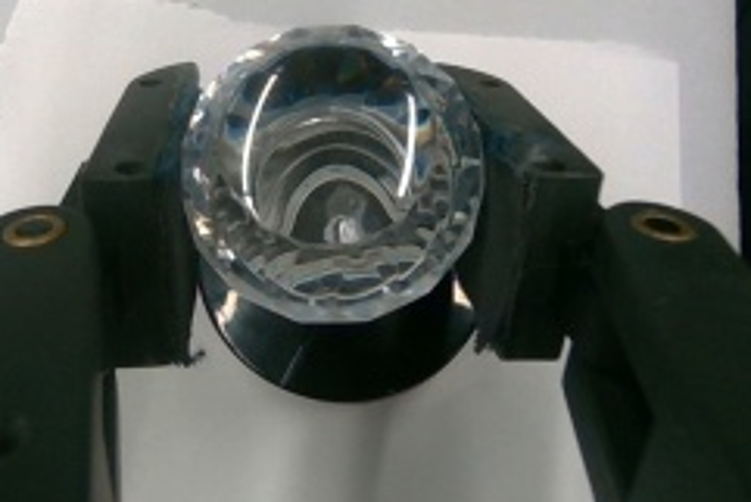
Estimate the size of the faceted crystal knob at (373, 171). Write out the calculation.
Physical size: about 4.0 cm
Edges: (183, 184), (482, 164)
Size in pixels = sqrt((482 - 183)^2 + (184 - 164)^2) = 300 px
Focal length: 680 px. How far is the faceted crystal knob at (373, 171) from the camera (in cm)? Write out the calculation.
Depth = focal length * physical size / size in pixels = 680 * 4.0 / 300 = 9.1 cm
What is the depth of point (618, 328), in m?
0.071
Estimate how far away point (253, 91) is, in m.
0.096
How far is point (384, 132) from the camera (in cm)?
9.3
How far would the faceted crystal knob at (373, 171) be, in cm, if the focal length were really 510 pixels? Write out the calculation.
Depth = focal length * physical size / size in pixels = 510 * 4.0 / 300 = 6.8 cm
